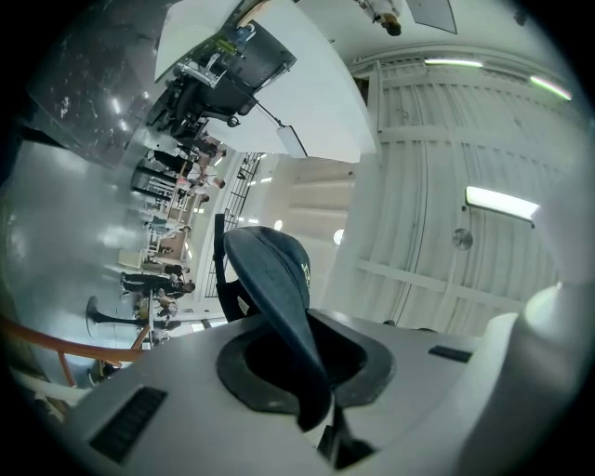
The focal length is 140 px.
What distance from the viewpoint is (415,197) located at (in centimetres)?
148.7

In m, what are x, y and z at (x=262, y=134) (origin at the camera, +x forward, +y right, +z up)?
(2.829, -0.884, 2.553)

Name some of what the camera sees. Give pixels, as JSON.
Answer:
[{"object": "brim", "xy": [289, 326]}]

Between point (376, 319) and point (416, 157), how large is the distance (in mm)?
2314

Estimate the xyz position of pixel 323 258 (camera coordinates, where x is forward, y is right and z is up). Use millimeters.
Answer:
(5870, 988, -758)

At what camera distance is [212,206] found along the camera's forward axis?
231.83 inches

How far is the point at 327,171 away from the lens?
681.9 cm

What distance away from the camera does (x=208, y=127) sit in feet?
9.82

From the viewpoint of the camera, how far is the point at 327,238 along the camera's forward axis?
6.07m

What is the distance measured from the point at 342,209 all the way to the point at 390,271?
5.03 meters

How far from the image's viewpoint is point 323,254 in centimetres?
594.2

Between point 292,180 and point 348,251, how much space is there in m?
7.55

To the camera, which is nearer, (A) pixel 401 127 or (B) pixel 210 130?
(A) pixel 401 127

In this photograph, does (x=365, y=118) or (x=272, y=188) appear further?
(x=272, y=188)

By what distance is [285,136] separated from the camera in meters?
1.42

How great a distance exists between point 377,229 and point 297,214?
234.32 inches

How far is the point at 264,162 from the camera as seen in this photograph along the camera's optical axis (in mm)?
7475

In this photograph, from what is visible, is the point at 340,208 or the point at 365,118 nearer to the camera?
the point at 365,118
